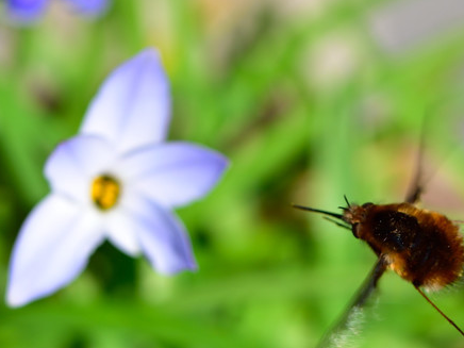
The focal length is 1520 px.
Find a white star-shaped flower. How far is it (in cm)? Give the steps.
Position in the image: (115, 187)
Edges: (19, 305), (167, 79)
Apparent span = √((167 - 19)² + (305 - 79)²) = 270 px
Physical span ≈ 3.1 cm
Depth = focal length × physical span / apparent span = 1520 × 3.1 / 270 = 17.5 cm
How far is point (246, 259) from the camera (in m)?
0.258
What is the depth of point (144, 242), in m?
0.173
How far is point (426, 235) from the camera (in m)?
0.179
